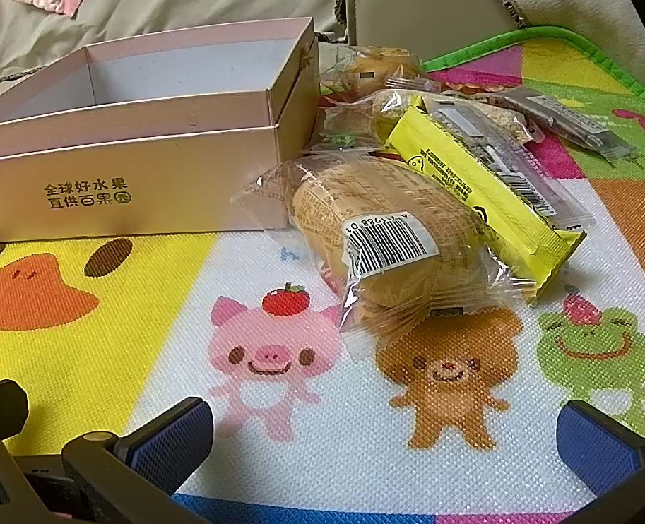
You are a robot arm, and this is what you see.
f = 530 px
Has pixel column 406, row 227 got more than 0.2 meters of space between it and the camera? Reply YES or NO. NO
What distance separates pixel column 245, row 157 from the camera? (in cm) 22.3 centimeters
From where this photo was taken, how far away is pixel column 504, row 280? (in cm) 18.6 centimeters
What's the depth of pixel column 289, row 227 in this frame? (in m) 0.234 meters
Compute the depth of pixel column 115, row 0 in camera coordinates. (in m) 0.989 meters
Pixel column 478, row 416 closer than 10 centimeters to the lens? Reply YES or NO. NO
